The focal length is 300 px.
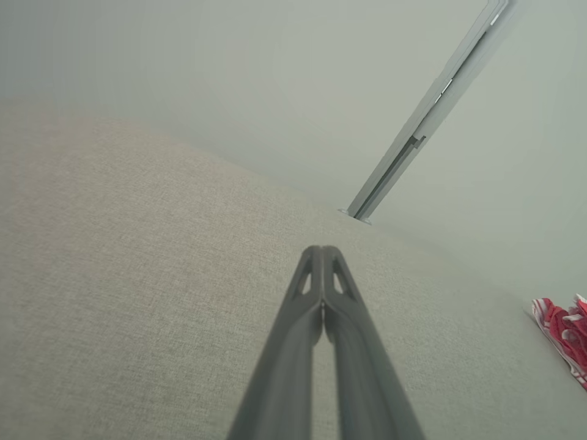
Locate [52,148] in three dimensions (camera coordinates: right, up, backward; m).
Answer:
(-0.220, 0.065, -0.295)

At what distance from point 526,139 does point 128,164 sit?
81.1 centimetres

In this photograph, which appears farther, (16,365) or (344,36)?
(344,36)

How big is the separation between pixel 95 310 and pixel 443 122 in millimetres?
727

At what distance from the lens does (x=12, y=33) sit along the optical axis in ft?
2.129

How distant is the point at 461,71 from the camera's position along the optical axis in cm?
61.7

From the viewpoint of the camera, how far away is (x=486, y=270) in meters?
0.869

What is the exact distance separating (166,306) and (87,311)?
0.043m

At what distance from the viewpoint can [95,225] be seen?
240 millimetres

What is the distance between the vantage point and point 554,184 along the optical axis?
2.312 ft

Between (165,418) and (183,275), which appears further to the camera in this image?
(183,275)

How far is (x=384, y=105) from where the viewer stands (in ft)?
2.169

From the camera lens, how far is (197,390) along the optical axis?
0.176 m

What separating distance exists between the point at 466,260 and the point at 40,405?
968 millimetres

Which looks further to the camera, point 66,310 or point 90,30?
point 90,30

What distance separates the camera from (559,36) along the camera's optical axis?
0.544m

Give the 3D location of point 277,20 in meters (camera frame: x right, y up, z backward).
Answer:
(-0.028, 0.387, -0.596)

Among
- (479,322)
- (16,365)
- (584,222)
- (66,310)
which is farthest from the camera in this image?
(584,222)

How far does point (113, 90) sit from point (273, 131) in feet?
1.155

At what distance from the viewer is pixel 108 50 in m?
0.654

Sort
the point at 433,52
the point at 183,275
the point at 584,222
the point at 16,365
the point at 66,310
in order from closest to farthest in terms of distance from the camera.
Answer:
the point at 16,365 → the point at 66,310 → the point at 183,275 → the point at 433,52 → the point at 584,222

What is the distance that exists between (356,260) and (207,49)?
1.778 ft

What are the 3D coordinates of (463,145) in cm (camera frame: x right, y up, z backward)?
(41.3, 18.3, -68.7)
